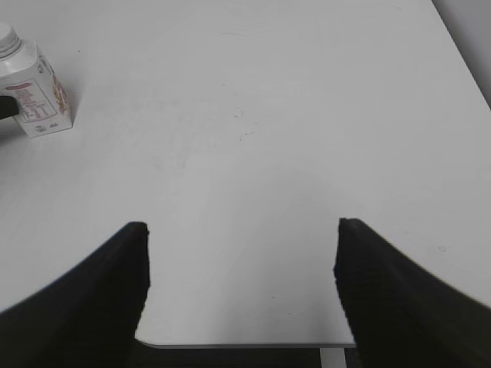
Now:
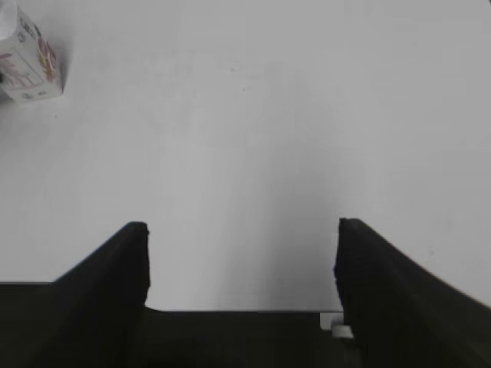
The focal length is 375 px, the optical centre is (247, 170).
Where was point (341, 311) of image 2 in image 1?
[342, 344]
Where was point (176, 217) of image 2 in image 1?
[176, 245]
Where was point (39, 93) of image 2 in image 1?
[51, 126]
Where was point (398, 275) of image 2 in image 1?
on the gripper
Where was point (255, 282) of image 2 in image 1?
[254, 312]
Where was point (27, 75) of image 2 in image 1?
[42, 105]
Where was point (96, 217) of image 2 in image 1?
[95, 244]
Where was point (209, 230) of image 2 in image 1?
[208, 258]
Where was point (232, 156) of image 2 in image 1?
[233, 188]
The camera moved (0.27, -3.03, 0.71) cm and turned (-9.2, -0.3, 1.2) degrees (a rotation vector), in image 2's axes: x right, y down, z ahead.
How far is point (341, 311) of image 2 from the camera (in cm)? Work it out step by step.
Match in image 1: (342, 344)
Lens distortion: small
Corrected for the turn = (342, 344) rotated by (9.2, 0.3, -1.2) degrees = (341, 274)
Parallax in y = 274 - 311 = -37 px
Pixels from centre = 274 - 170 = 104 px
Depth = (focal length * move down - pixels from centre * move ahead) / parallax = (375 * (-3.03) - 104 * 0.71) / (-37) = (-1136.25 - 73.84) / (-37) = -1210.09 / (-37) = 32.7 cm
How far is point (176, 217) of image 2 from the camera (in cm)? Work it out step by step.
Match in image 1: (176, 245)
Lens distortion: small
Corrected for the turn = (176, 245) rotated by (9.2, 0.3, -1.2) degrees = (180, 185)
Parallax in y = 185 - 217 = -32 px
Pixels from centre = 185 - 170 = 15 px
Depth = (focal length * move down - pixels from centre * move ahead) / parallax = (375 * (-3.03) - 15 * 0.71) / (-32) = (-1136.25 - 10.65) / (-32) = -1146.9 / (-32) = 35.8 cm
